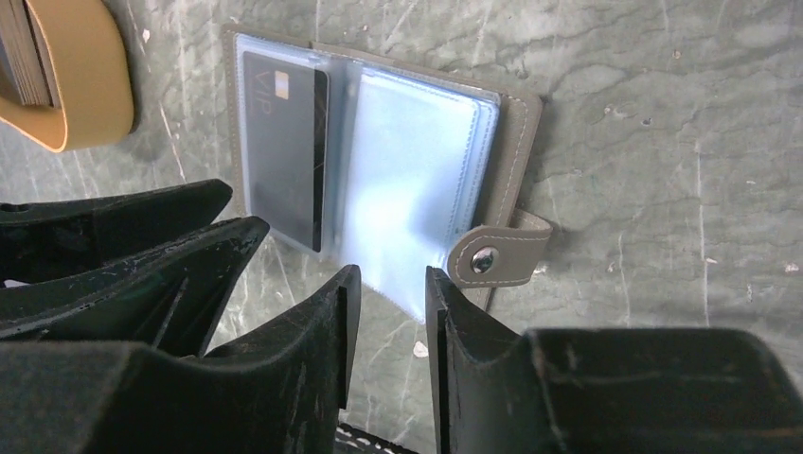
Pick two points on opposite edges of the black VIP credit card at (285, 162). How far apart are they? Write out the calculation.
True size ~ 8.4 cm
Opposite edges: (285, 61), (285, 235)
Size in the image = 235 - 61 = 174 px
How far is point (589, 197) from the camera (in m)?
0.137
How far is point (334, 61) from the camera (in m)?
0.164
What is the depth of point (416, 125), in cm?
15.2
